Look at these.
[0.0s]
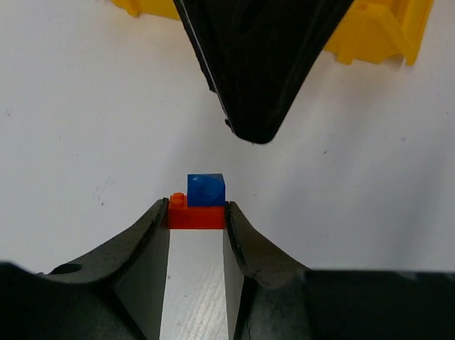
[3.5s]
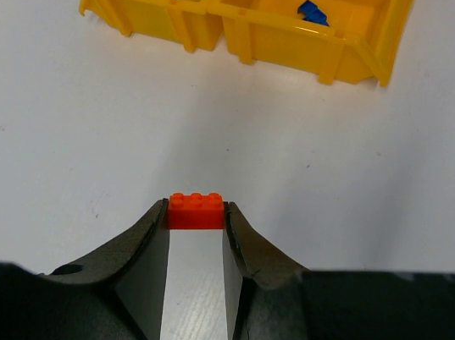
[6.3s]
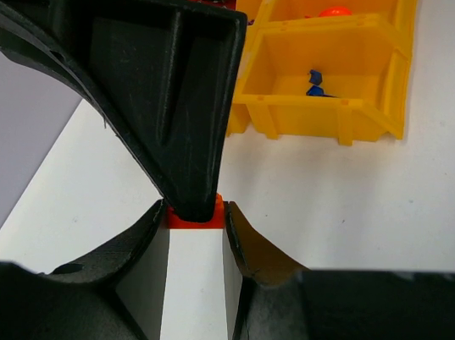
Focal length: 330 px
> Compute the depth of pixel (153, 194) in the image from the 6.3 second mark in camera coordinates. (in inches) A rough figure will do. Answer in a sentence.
I'd estimate 18 inches.
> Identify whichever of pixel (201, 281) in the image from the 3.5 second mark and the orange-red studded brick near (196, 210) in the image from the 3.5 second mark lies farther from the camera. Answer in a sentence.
I think pixel (201, 281) in the image from the 3.5 second mark.
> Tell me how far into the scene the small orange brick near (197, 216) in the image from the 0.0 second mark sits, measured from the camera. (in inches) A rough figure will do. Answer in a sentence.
The depth is 5 inches.
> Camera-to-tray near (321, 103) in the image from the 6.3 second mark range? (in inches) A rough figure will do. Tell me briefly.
Close to 13 inches.
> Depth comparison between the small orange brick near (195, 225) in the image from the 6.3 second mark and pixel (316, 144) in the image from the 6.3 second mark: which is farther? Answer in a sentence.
The more distant is pixel (316, 144) in the image from the 6.3 second mark.
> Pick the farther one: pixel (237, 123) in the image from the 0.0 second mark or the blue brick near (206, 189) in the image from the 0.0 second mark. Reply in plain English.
Farther: the blue brick near (206, 189) in the image from the 0.0 second mark
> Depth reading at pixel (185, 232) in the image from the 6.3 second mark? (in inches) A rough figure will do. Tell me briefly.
Estimated at 16 inches.
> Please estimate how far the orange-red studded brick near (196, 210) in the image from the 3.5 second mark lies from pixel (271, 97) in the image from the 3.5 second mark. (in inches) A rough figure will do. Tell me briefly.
Around 10 inches, point to point.
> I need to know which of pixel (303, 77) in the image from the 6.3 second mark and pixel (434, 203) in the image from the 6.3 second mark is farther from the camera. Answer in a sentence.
Pixel (303, 77) in the image from the 6.3 second mark, it's more distant.
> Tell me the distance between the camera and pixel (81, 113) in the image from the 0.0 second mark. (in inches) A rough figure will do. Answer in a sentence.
Its depth is about 14 inches.
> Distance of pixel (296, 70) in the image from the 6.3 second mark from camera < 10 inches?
No
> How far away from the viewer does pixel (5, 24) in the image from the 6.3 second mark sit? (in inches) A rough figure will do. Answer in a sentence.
I'd say 4 inches.
